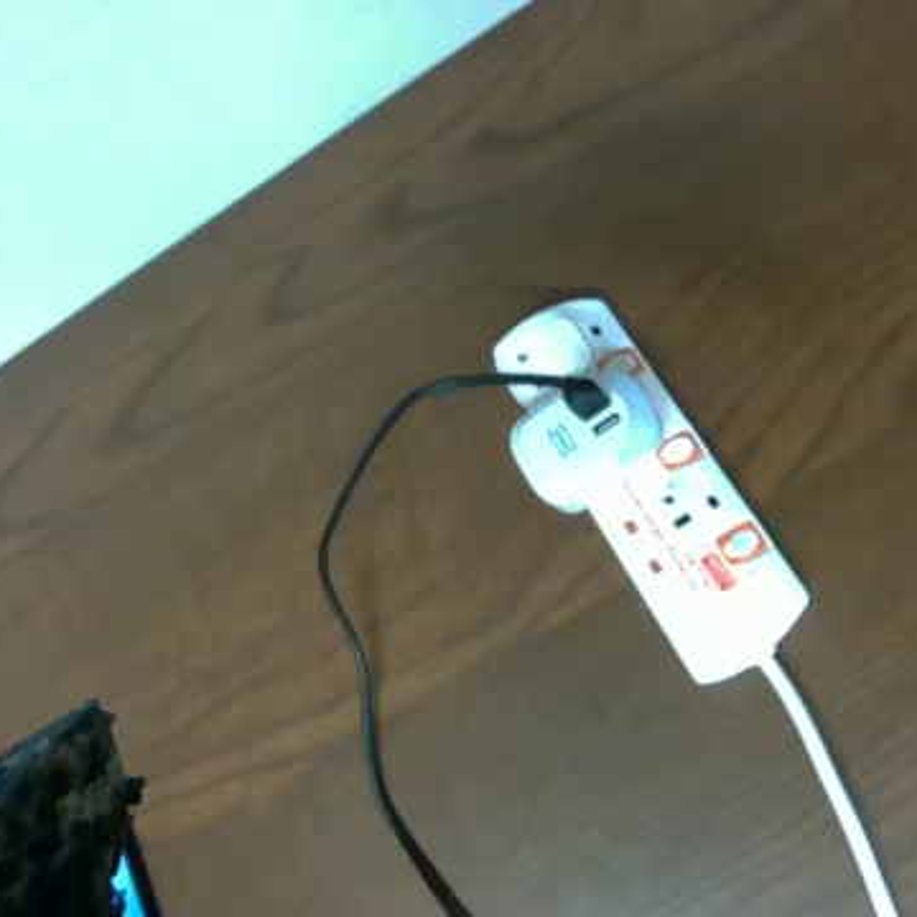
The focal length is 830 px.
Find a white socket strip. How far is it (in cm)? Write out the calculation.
Pixel: (717, 584)
Endpoints: (596, 526), (706, 448)
Size in pixels = sqrt((706 - 596)^2 + (526 - 448)^2) = 135 px
Physical size: about 6.6 cm
Distance from the camera = focal length * physical size / size in pixels = 830 * 6.6 / 135 = 40.6 cm
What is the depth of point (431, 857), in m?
0.41
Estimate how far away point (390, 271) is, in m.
0.51
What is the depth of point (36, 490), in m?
0.55
